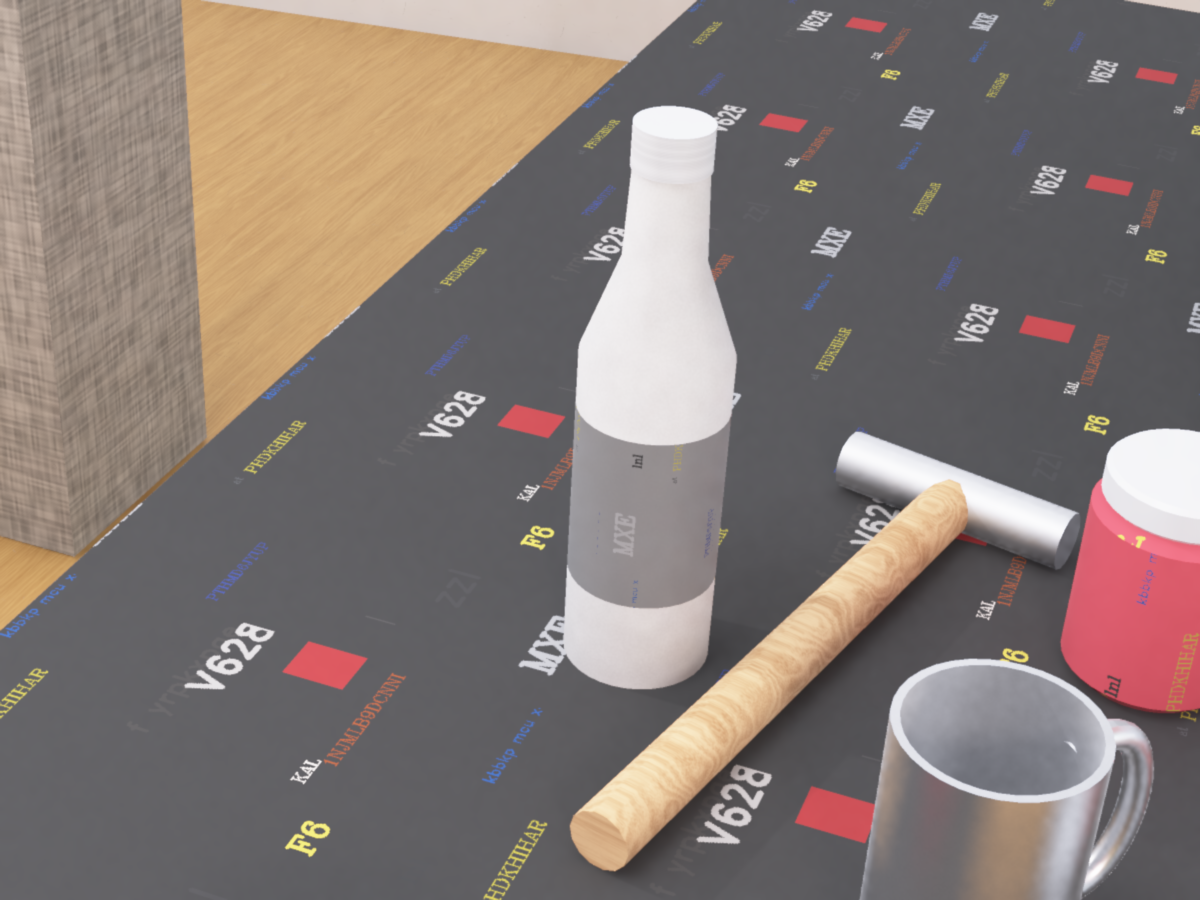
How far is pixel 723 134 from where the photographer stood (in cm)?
130.9

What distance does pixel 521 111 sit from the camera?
297.5 centimetres

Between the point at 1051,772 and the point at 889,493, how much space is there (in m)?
0.280

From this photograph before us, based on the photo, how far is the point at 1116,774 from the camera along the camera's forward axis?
2.564 ft

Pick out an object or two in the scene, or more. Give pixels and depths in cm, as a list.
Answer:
- bottle [652,425]: 74.7 cm

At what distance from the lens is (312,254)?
2.537 metres

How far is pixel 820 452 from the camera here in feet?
3.201

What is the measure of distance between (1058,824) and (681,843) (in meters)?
0.174

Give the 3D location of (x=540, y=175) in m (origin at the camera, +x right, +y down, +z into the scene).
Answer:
(-0.037, -0.169, 1.239)

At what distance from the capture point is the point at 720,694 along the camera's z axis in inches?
30.32

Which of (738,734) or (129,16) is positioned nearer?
(738,734)

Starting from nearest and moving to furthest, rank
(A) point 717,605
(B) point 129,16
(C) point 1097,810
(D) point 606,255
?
(C) point 1097,810 → (A) point 717,605 → (D) point 606,255 → (B) point 129,16

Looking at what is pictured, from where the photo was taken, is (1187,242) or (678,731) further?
(1187,242)

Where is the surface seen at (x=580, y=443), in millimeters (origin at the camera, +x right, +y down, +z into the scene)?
(-7, -2, 772)

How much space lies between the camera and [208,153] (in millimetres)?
2787

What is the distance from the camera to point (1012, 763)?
668 mm

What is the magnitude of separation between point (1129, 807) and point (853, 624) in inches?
6.87

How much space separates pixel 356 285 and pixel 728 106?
3.883 feet
